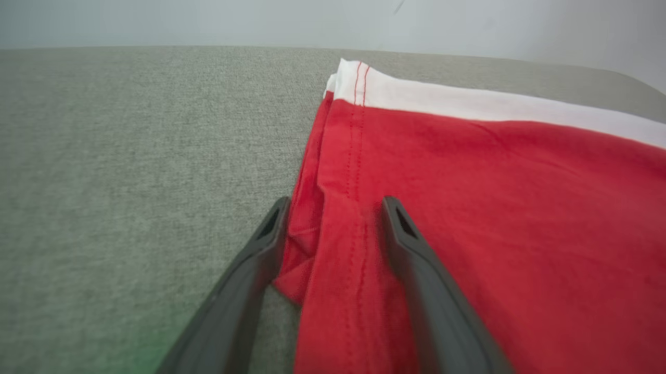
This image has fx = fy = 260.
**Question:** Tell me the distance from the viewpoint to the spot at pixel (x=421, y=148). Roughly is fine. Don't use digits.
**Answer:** Fourteen centimetres.

